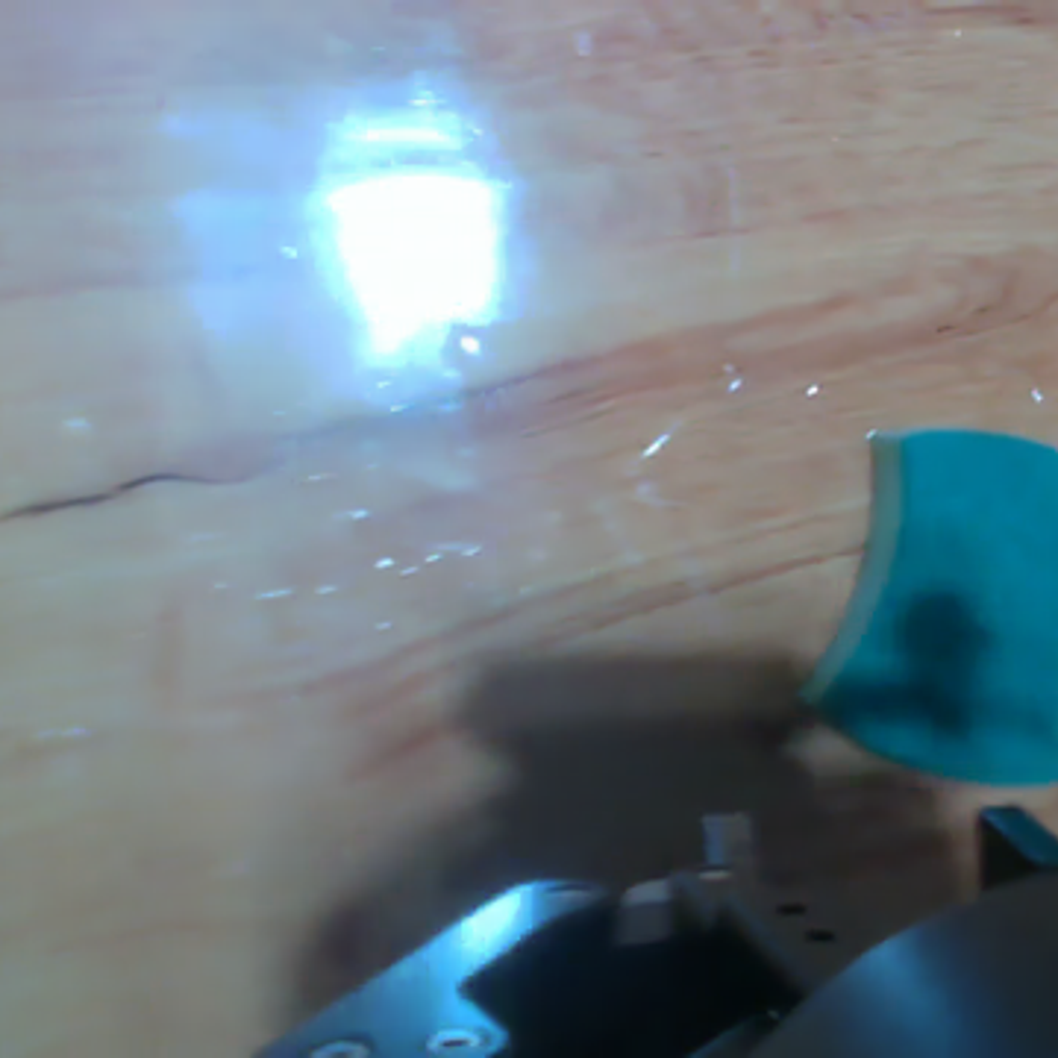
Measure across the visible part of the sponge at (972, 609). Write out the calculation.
Actual span ≈ 9.8 cm
Opposite edges: (930, 770), (1017, 440)
Apparent span = sqrt((1017 - 930)^2 + (770 - 440)^2) = 341 px
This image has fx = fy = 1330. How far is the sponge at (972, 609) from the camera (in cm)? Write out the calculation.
Depth = focal length * actual span / apparent span = 1330 * 9.8 / 341 = 38.2 cm
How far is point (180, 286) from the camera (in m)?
0.37
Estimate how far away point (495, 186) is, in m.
0.38
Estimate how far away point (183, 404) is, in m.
0.37
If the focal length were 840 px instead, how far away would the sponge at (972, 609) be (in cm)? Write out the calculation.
Depth = focal length * actual span / apparent span = 840 * 9.8 / 341 = 24.1 cm
